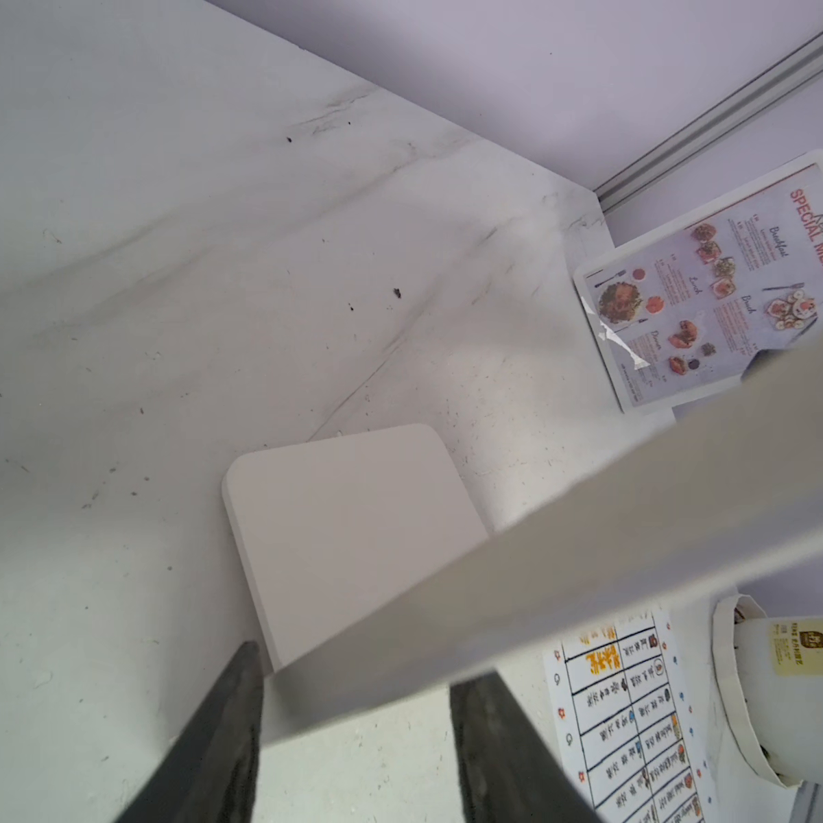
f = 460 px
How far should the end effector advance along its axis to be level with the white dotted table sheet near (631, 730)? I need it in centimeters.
14.6
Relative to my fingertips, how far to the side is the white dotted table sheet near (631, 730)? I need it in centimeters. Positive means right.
20.2
